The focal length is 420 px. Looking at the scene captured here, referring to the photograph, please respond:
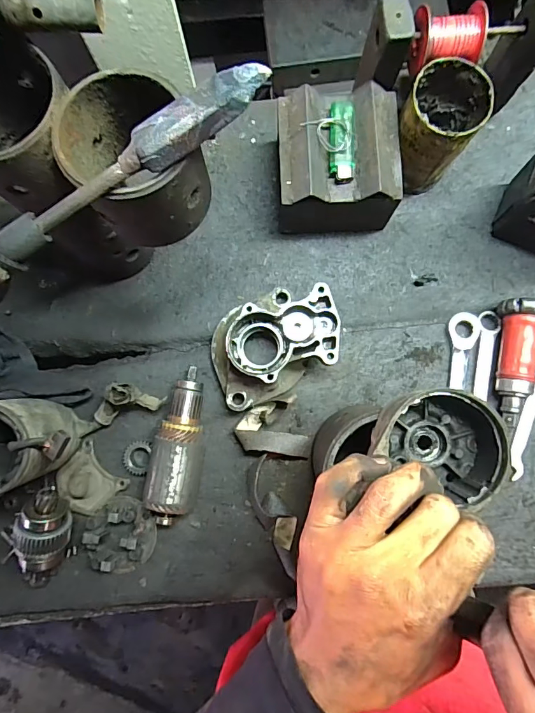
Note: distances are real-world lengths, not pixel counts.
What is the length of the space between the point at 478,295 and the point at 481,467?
22.8 centimetres

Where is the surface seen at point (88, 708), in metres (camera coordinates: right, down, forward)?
(-0.518, 1.016, 1.208)

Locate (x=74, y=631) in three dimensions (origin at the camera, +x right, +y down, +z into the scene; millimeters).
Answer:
(-566, 807, 1226)

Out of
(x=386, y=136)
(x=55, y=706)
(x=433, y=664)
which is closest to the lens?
(x=433, y=664)

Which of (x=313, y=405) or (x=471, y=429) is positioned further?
(x=313, y=405)

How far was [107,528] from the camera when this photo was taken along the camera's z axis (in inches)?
18.02

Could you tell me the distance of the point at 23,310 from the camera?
487 mm

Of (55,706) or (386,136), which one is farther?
(55,706)

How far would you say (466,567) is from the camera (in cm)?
19.8

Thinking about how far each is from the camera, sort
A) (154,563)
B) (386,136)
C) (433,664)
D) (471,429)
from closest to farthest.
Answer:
(433,664)
(471,429)
(386,136)
(154,563)

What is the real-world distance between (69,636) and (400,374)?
1319 millimetres

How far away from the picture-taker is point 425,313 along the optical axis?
475 mm

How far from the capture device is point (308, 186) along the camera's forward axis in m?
0.401

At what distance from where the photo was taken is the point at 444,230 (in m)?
0.484

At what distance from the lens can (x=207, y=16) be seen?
2.679ft

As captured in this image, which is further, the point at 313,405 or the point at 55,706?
the point at 55,706

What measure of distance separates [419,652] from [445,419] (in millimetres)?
172

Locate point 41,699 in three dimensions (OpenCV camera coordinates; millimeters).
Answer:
(-663, 1004, 1225)

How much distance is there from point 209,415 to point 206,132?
307 millimetres

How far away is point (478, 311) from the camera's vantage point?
475 mm

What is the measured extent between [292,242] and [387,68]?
7.32 inches

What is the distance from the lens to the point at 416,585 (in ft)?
0.646

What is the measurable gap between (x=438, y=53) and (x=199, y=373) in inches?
15.29
